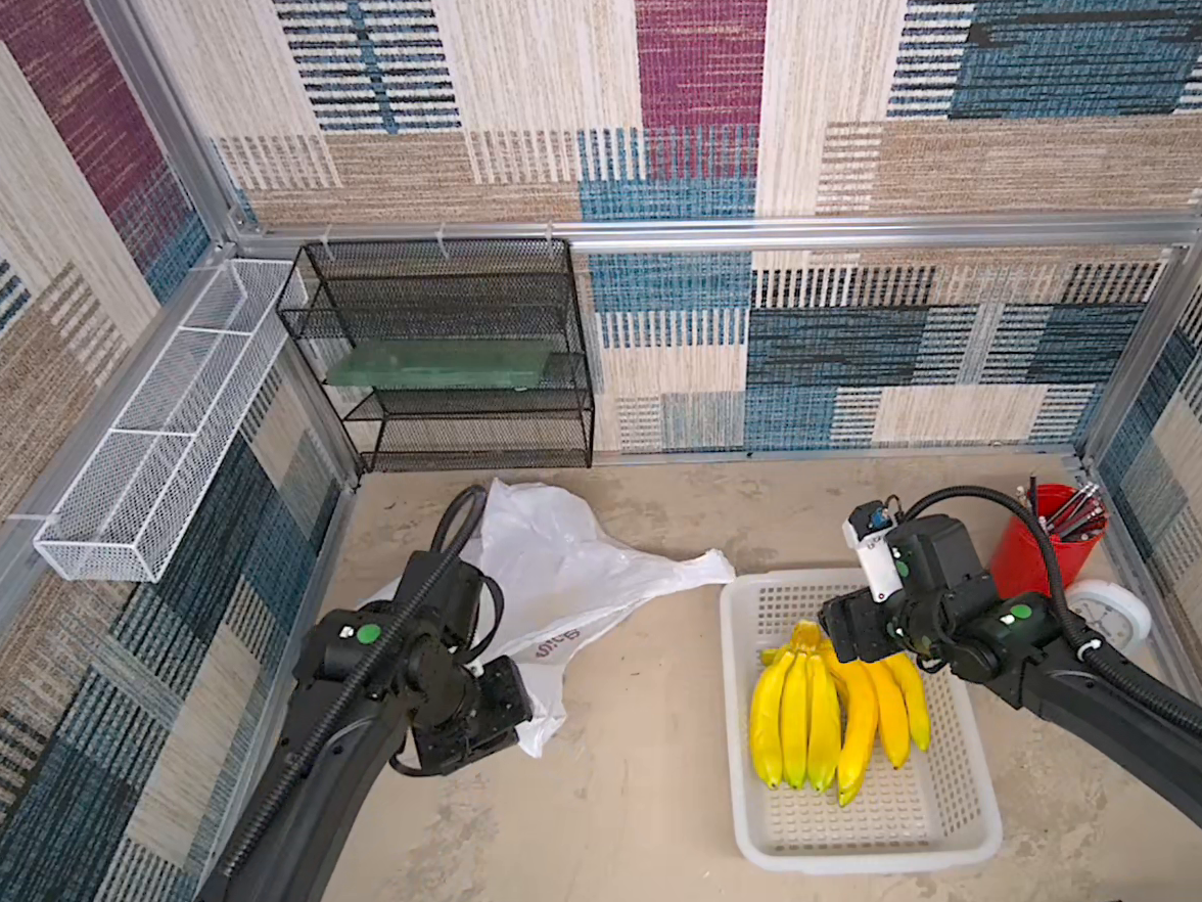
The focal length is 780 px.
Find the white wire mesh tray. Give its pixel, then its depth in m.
(192, 432), 0.724 m
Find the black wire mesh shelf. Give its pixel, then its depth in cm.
(468, 353), 106.0 cm
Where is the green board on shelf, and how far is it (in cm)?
(370, 365), 100.6 cm
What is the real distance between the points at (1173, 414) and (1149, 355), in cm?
9.6
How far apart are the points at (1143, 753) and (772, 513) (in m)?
0.711
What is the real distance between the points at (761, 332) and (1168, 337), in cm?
56.3
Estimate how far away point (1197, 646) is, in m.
1.037
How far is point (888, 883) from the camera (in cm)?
83.5
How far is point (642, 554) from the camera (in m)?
1.004
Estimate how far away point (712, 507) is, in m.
1.176
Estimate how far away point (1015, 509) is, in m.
0.663
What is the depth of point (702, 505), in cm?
117.8
